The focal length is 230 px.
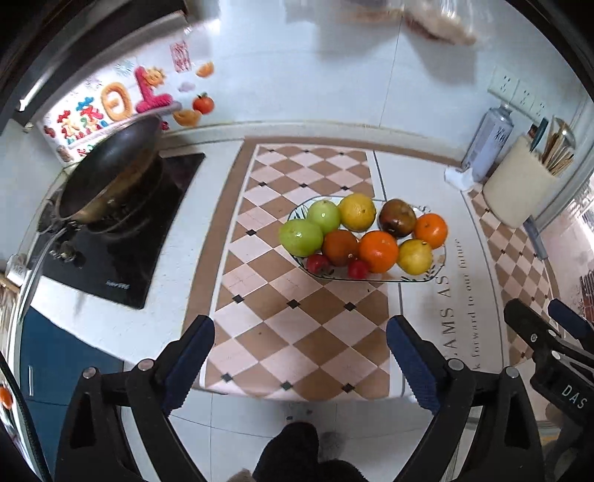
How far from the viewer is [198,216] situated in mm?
412

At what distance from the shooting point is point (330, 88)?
0.416 metres

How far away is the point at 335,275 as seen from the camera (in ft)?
1.084

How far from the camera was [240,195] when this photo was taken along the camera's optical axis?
0.436 metres

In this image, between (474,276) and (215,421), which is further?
(215,421)

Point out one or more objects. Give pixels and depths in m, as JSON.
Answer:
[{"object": "dark brown fruit", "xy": [397, 218], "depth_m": 0.331}, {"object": "oval patterned plate", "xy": [434, 271], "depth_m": 0.323}, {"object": "black cooktop", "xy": [123, 256], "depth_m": 0.363}, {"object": "wok", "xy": [111, 174], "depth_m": 0.400}]

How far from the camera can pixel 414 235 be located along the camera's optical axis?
352 millimetres

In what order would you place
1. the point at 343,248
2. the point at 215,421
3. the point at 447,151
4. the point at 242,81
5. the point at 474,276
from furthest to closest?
the point at 215,421, the point at 447,151, the point at 242,81, the point at 474,276, the point at 343,248

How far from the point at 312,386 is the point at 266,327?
10.7cm

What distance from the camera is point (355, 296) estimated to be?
13.15 inches

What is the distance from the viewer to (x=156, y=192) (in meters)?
0.444

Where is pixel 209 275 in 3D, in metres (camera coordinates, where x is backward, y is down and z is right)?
(-0.351, 0.038, -0.146)

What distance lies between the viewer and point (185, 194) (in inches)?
17.45

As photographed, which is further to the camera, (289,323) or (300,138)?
(300,138)

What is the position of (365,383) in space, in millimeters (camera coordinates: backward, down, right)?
(-269, 182, 92)

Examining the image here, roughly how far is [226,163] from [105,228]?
1.025ft

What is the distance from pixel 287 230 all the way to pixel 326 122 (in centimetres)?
36.1

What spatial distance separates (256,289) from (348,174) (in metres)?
0.310
